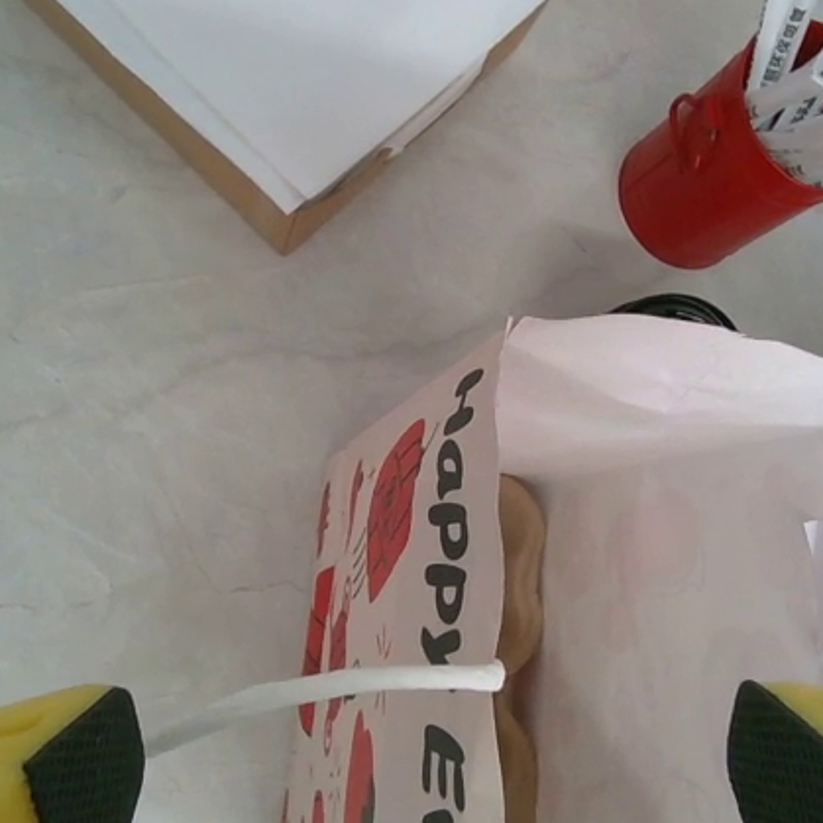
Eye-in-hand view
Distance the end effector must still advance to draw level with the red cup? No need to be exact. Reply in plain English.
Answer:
That'd be 36 centimetres.
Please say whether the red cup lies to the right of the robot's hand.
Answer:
Yes
